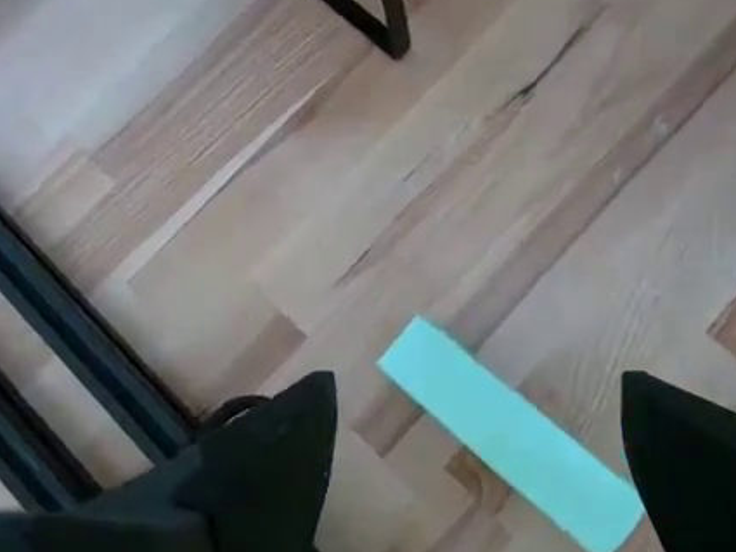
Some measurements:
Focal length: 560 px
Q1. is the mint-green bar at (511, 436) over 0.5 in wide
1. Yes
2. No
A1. 1

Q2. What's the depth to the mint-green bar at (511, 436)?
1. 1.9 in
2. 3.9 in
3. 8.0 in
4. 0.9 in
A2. 3

